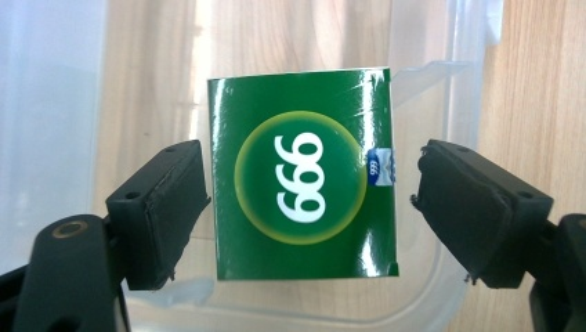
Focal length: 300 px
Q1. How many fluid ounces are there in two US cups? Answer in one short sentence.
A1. Two US cups hold 16 US fluid ounces.

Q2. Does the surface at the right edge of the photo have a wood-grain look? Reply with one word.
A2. Yes

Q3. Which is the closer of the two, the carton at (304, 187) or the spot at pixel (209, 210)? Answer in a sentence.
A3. The nearer one is the carton at (304, 187).

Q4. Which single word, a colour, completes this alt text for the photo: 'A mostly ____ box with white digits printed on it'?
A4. Green

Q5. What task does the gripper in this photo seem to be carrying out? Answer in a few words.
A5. Grasping a box in a clear plastic container

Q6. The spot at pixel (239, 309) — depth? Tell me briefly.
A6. Around 21 centimetres.

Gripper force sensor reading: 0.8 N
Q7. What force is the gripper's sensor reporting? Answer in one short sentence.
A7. The sensor reports a force of 0.8 N.

